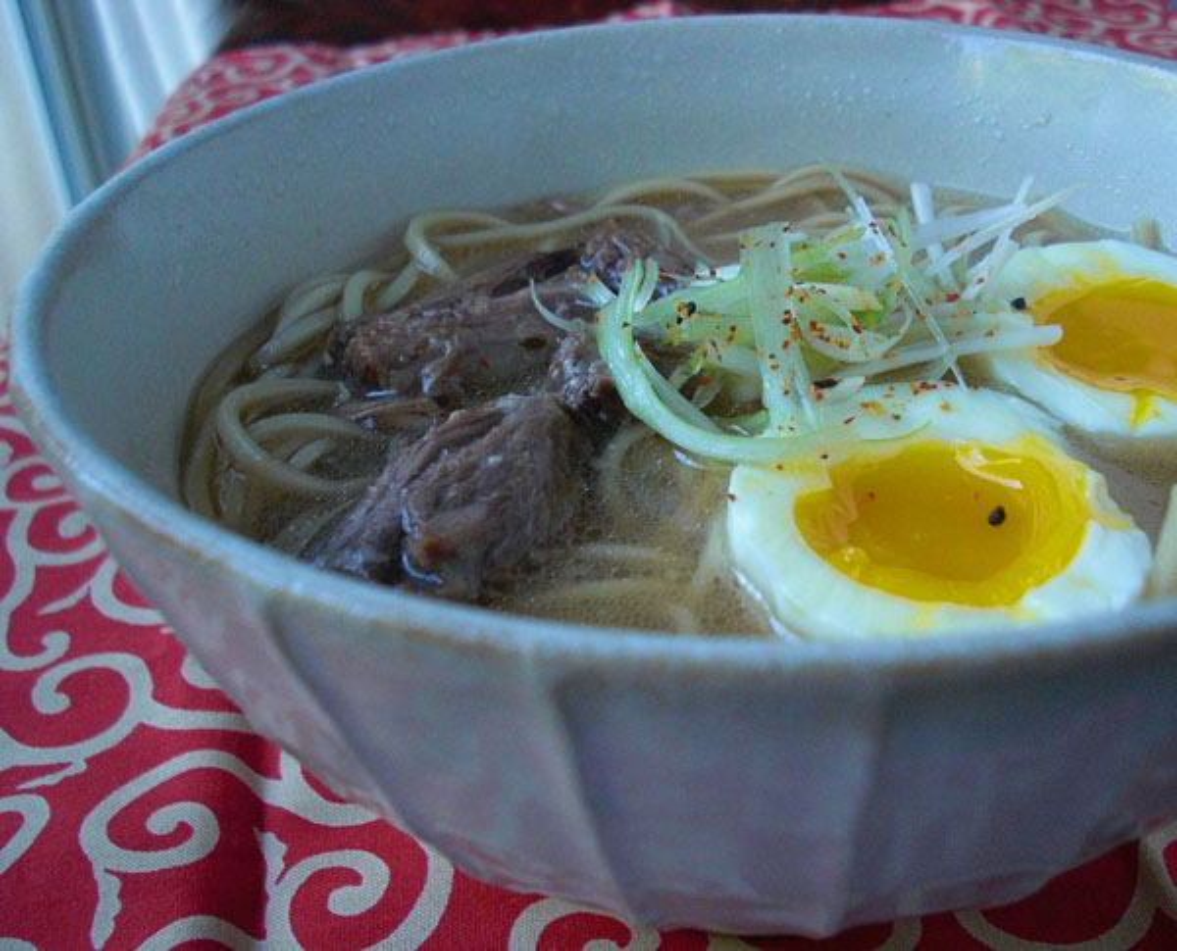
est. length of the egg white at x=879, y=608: 5.2 centimeters
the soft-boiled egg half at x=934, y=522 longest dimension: 5.3 centimeters
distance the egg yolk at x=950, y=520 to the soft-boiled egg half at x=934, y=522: 0.2 centimeters
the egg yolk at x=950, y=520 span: 3.8 centimeters
